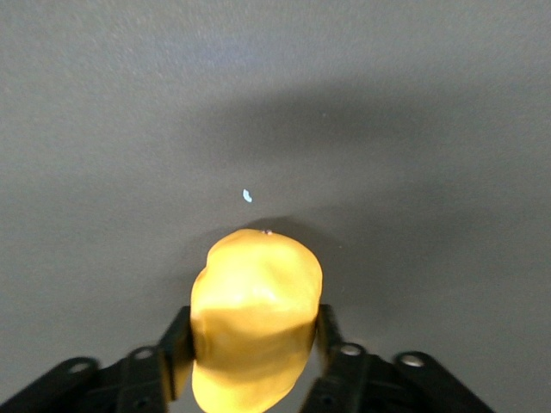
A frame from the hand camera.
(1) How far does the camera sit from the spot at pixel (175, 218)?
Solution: 167 mm
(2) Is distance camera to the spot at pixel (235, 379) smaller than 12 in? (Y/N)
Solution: Y
